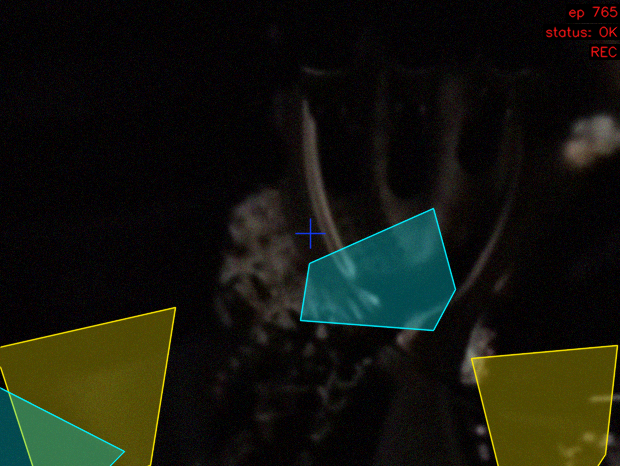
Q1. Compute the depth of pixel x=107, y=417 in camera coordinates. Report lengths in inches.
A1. 3.1 inches

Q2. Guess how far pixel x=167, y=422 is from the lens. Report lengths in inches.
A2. 3.2 inches

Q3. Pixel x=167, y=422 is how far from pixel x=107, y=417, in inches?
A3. 0.4 inches

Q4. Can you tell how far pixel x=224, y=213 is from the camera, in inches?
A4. 3.0 inches

